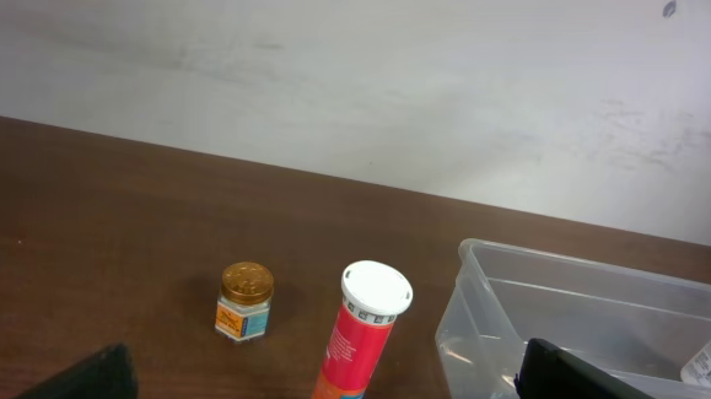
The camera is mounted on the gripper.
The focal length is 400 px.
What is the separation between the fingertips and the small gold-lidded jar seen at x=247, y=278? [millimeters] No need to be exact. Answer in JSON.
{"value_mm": 214}
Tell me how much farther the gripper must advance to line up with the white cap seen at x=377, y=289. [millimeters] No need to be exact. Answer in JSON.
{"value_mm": 78}
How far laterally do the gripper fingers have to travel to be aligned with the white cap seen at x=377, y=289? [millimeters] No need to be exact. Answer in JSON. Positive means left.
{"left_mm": -22}
